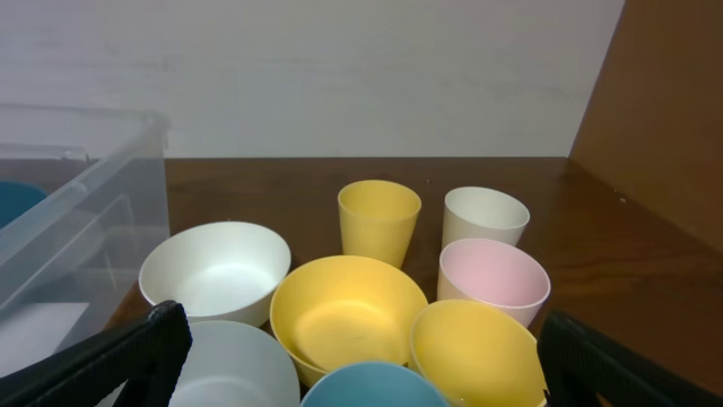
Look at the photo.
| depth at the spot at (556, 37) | 59.6 cm |
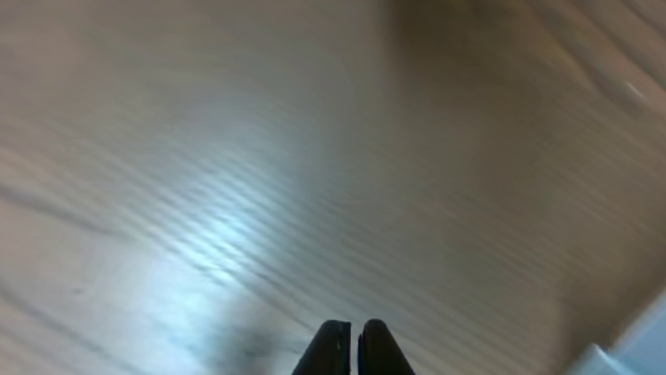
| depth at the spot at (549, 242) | 24.4 cm |
